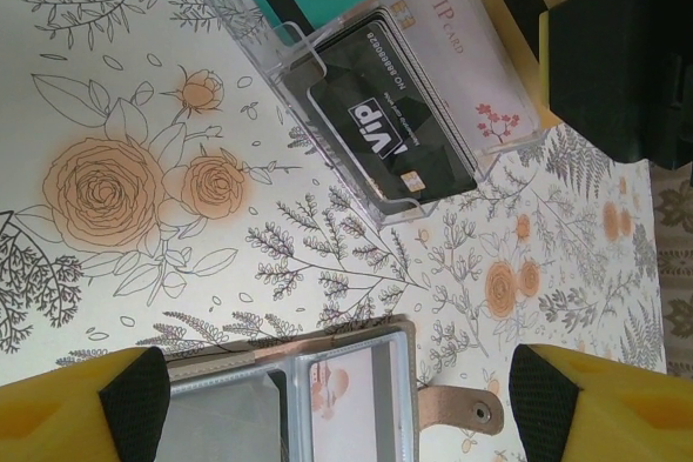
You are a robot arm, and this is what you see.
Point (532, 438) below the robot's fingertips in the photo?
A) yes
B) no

A) yes

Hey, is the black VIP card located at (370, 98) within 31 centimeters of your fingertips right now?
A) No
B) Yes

B) Yes

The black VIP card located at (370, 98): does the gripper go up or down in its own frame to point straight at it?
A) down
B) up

B) up

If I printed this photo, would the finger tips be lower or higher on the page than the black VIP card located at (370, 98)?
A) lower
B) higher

A) lower

